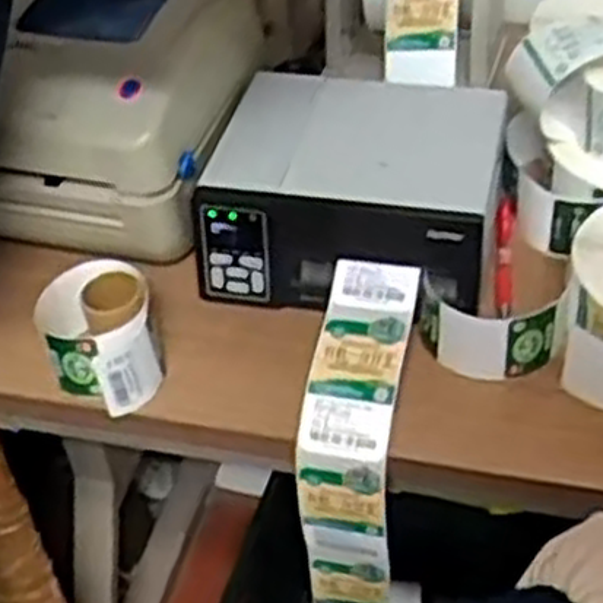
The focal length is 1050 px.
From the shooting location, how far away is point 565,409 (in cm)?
73.9

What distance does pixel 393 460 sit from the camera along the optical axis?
2.389 feet

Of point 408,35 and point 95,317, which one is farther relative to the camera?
point 408,35

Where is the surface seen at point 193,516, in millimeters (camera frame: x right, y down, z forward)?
(-165, 328, 1632)

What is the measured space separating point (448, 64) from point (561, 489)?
380 mm

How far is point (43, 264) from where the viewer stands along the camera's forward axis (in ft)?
2.936

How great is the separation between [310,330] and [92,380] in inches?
6.82

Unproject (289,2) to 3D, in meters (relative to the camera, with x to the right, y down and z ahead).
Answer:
(-0.012, -0.294, 1.014)

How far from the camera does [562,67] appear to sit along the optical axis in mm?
782

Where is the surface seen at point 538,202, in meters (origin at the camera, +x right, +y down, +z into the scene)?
(0.189, -0.079, 0.826)

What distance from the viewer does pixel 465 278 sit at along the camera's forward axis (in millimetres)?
777

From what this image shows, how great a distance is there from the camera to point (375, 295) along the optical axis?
0.781 meters

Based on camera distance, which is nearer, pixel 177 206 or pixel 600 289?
pixel 600 289

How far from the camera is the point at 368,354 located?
75.6cm

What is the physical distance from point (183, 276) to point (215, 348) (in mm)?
74

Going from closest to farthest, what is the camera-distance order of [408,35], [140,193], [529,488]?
[529,488] < [140,193] < [408,35]

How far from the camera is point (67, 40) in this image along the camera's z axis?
79.6 cm

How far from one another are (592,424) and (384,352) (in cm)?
15.3

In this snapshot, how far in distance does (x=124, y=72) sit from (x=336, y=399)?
0.953 ft

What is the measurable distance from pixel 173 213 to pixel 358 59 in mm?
312

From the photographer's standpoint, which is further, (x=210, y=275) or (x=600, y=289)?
(x=210, y=275)

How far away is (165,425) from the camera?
781 mm

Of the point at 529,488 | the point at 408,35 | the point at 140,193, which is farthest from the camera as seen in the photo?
the point at 408,35
